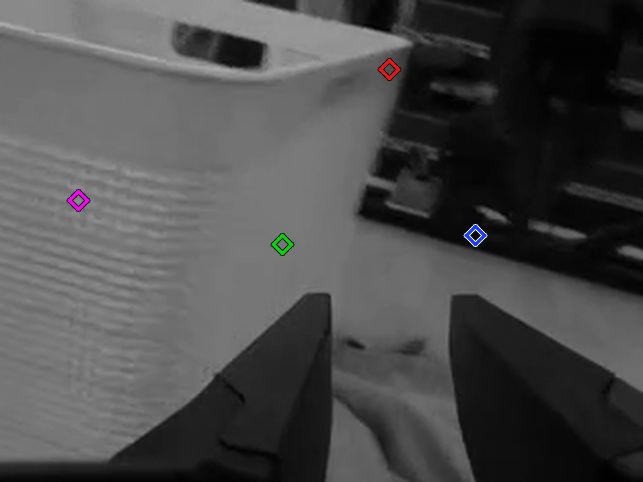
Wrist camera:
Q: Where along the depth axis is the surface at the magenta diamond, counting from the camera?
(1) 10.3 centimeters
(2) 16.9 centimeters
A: 2
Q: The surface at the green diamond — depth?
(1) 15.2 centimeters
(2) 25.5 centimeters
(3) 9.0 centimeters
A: 2
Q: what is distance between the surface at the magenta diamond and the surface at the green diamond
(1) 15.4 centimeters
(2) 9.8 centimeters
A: 2
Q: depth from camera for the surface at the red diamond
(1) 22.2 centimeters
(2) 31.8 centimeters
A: 2
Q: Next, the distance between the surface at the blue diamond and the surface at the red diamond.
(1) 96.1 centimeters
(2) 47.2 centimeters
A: 2
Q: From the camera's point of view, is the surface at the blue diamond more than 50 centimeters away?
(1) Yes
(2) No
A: 1
